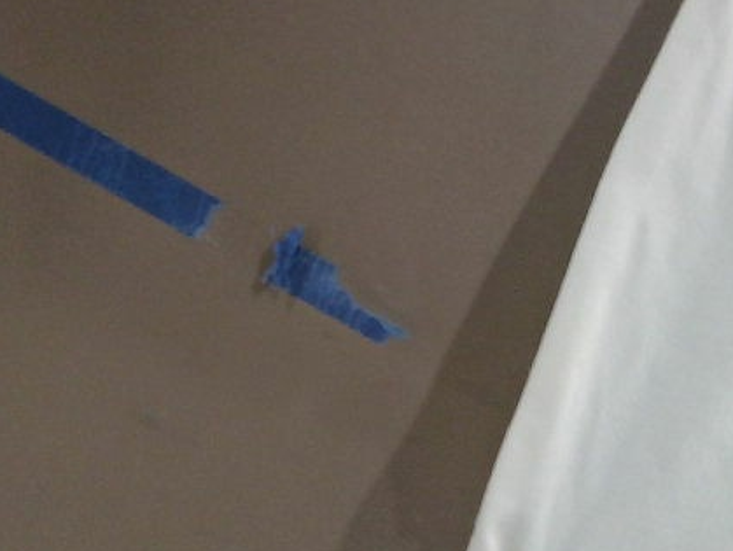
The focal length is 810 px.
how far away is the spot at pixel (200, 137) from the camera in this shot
The camera is 17.8 centimeters from the spot at pixel (200, 137).

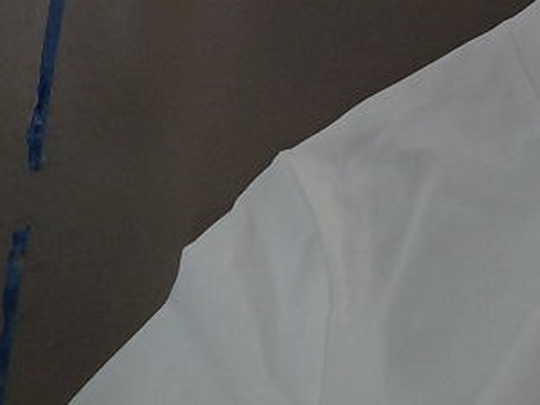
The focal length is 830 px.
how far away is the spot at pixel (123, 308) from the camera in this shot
The camera is 39.4 centimeters from the spot at pixel (123, 308).

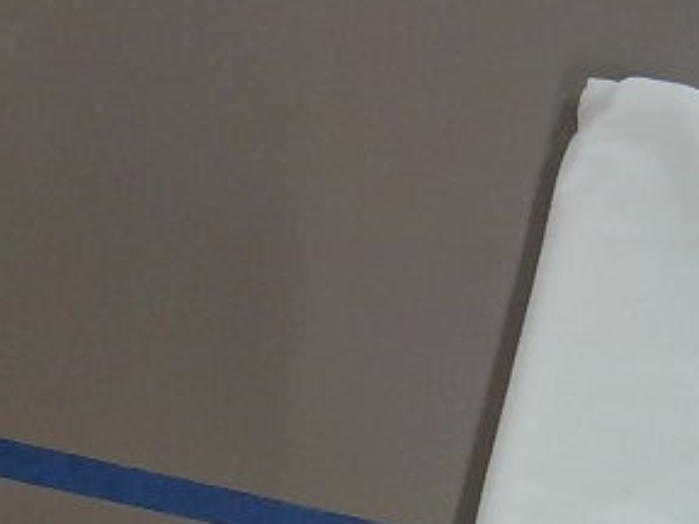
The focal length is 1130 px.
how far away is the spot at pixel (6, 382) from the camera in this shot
The camera is 30.7 centimeters from the spot at pixel (6, 382).

